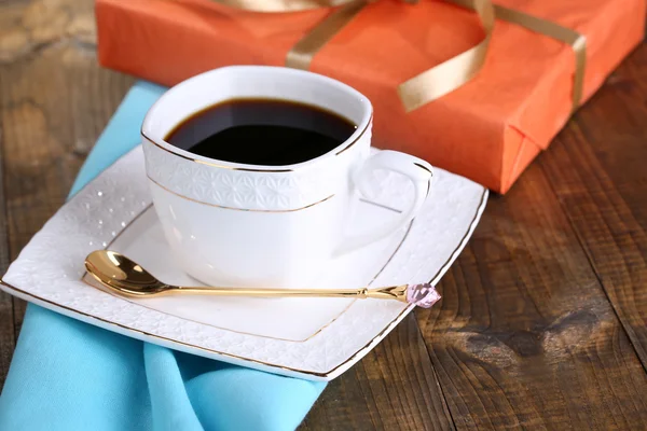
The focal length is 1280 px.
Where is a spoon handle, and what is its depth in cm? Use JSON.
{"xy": [297, 293], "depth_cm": 45.2}
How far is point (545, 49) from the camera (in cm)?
55.6
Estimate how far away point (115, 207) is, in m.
0.50
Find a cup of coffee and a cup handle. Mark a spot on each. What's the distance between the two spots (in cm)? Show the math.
Cup of coffee: pixel (264, 174), depth ~ 42.8 cm
Cup handle: pixel (398, 166), depth ~ 44.7 cm
Offset across the image ~ 4.6 cm
Depth offset = 44.7 - 42.8 = 1.9 cm
Distance = sqrt(offset across the image**2 + depth offset**2) = sqrt(4.6**2 + 1.9**2) = 5.0 cm
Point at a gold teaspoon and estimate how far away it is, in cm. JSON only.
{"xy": [150, 286], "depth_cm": 45.9}
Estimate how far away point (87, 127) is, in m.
0.59
